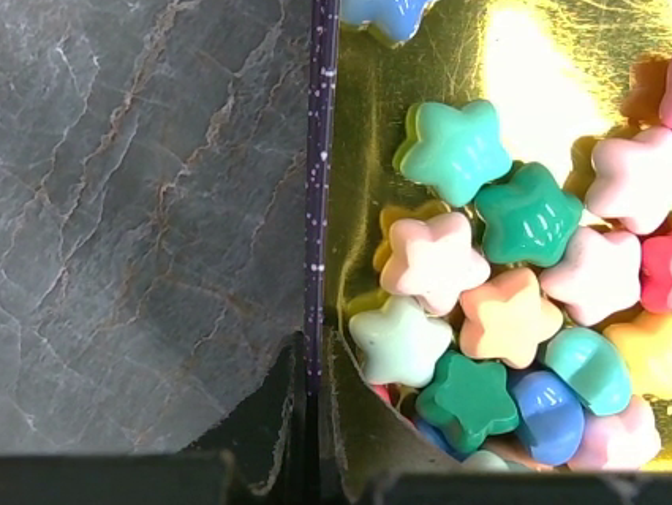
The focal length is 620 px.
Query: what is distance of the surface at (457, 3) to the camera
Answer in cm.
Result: Around 13.8 centimeters.
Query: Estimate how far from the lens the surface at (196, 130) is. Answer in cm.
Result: Around 15.0 centimeters.
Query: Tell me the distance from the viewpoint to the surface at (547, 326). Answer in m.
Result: Around 0.142 meters.
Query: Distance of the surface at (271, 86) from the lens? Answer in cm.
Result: Around 14.9 centimeters.
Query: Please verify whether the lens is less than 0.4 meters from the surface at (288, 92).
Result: Yes.
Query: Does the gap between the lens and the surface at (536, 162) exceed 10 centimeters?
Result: Yes.
